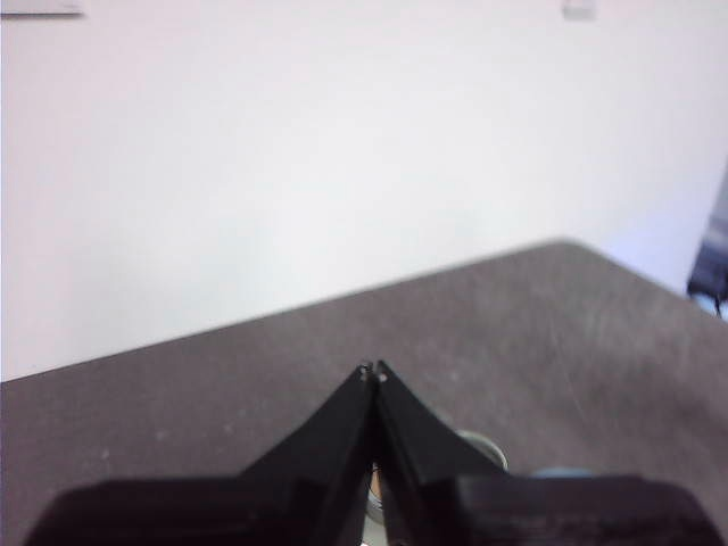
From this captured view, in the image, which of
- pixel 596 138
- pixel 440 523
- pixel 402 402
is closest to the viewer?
pixel 440 523

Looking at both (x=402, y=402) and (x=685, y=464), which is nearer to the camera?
(x=402, y=402)

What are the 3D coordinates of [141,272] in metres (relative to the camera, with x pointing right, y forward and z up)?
(-0.349, 0.784, 0.002)

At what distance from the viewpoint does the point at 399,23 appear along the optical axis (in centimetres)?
81.6

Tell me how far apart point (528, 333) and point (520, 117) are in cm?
43.5

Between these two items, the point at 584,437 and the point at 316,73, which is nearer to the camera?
the point at 584,437

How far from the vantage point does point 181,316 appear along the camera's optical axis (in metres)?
0.850

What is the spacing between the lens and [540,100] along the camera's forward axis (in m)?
1.040

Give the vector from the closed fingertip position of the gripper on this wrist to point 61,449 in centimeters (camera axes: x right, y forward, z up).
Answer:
(-38.2, 50.6, -19.1)

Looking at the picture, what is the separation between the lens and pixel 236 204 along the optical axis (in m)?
0.811

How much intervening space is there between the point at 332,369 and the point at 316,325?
0.409ft

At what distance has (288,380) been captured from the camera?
77.3 cm

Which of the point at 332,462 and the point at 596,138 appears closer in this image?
the point at 332,462

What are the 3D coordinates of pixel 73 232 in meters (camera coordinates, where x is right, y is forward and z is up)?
(-0.411, 0.713, 0.056)

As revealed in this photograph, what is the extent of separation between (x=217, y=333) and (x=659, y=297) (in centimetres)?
86.0

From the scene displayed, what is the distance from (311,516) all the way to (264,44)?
76.4 centimetres

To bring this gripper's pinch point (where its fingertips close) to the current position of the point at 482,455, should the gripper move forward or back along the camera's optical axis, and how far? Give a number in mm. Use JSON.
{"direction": "back", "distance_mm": 49}

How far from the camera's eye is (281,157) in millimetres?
815

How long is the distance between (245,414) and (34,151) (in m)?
0.429

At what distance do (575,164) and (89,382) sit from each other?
1054mm

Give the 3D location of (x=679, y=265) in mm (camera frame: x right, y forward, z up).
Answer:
(986, 1669, 26)

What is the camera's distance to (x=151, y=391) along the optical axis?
2.426 feet

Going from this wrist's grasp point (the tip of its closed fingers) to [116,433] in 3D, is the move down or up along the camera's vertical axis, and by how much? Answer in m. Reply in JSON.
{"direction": "down", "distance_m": 0.179}

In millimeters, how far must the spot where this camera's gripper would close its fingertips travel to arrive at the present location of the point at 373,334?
760

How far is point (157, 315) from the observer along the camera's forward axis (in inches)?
32.58

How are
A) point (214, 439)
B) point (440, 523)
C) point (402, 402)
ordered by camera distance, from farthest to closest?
point (214, 439), point (402, 402), point (440, 523)

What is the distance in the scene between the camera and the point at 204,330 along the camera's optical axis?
2.886ft
